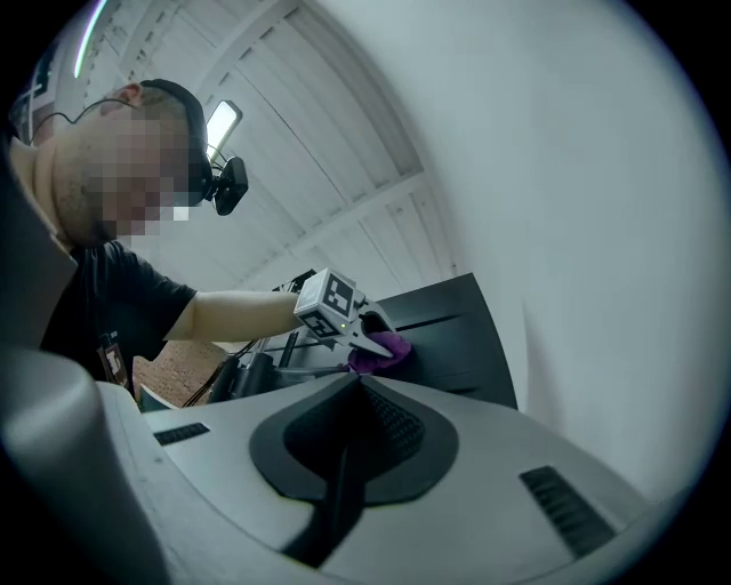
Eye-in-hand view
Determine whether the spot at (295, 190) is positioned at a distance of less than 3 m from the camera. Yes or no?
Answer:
yes
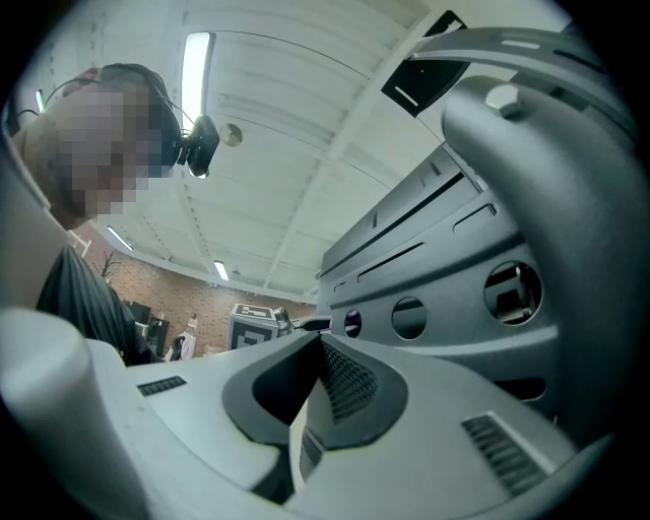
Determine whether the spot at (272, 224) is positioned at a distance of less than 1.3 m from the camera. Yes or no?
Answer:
no
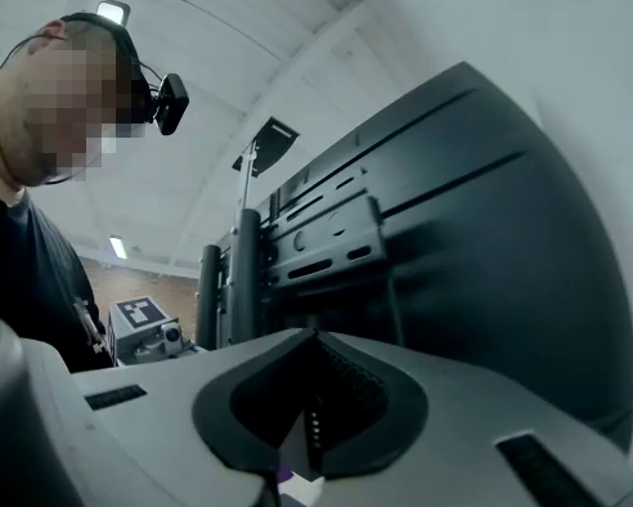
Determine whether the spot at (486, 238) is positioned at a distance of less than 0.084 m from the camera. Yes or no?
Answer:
no
